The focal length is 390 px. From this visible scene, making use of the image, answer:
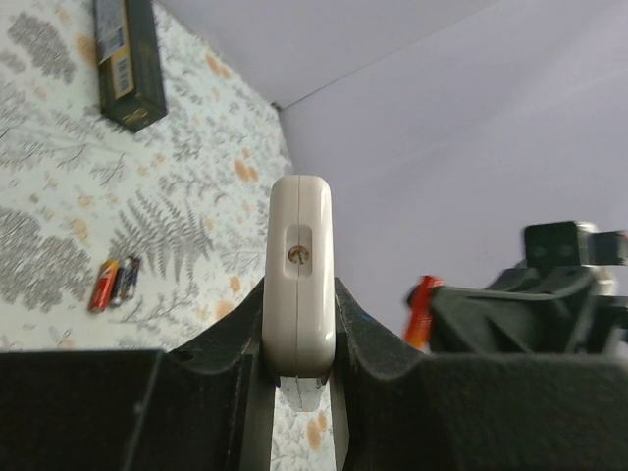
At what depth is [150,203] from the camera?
0.39 metres

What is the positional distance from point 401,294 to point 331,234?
2.365 ft

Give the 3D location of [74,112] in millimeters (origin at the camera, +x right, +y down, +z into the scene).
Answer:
(-207, -113, 339)

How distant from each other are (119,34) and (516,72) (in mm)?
724

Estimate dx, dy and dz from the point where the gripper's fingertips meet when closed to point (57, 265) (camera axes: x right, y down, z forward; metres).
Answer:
(-0.179, 0.001, 0.127)

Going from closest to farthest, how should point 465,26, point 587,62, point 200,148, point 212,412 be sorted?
1. point 212,412
2. point 200,148
3. point 587,62
4. point 465,26

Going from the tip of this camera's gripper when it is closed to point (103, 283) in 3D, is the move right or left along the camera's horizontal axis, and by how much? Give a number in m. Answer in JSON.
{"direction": "left", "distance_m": 0.156}

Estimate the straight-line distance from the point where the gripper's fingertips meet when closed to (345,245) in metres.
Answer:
0.69

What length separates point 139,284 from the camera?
13.43 inches

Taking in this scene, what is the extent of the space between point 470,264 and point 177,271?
1.880 feet

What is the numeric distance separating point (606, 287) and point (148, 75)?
41.8 cm

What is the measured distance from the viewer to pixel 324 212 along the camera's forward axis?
0.10m

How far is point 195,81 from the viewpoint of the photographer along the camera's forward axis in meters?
0.57

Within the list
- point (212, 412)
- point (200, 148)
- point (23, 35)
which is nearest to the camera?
point (212, 412)

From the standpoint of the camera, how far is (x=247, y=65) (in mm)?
776

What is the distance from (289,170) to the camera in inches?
32.72

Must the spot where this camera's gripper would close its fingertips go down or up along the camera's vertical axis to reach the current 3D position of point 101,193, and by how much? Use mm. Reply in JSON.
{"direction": "up", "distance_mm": 58}

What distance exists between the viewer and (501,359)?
1.34 inches

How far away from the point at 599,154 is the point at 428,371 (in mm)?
845

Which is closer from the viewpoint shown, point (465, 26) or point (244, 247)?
point (244, 247)

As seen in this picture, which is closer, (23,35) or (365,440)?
(365,440)

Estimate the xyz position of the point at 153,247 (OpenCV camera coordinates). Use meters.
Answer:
(-0.148, 0.008, 0.373)

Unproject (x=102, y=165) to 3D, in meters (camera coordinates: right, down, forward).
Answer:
(-0.186, -0.067, 0.349)

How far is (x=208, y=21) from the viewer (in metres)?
0.65

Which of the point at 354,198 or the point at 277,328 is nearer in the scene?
the point at 277,328

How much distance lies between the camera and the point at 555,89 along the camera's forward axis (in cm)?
72.6

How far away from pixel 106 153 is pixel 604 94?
824 mm
